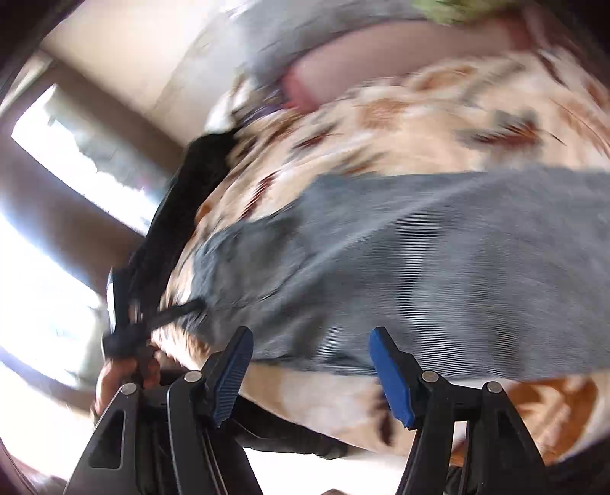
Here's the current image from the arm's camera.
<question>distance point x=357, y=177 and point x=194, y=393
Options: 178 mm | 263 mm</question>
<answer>263 mm</answer>
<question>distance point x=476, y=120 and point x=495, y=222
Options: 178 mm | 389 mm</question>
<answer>178 mm</answer>
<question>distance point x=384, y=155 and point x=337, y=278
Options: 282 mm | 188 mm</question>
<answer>188 mm</answer>
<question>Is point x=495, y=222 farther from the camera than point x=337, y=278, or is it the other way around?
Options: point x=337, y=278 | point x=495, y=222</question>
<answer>point x=337, y=278</answer>
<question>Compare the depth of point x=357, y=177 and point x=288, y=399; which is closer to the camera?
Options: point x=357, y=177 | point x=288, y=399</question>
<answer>point x=288, y=399</answer>
